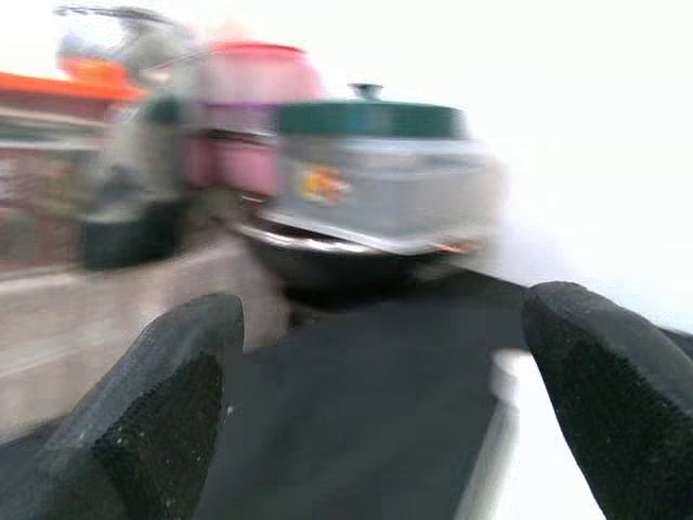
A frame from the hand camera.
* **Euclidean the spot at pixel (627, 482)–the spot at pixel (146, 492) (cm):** 7.1
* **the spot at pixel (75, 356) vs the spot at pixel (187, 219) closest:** spot at pixel (75, 356)
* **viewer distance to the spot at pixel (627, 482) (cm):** 6.8
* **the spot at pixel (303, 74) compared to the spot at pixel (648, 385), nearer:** spot at pixel (648, 385)
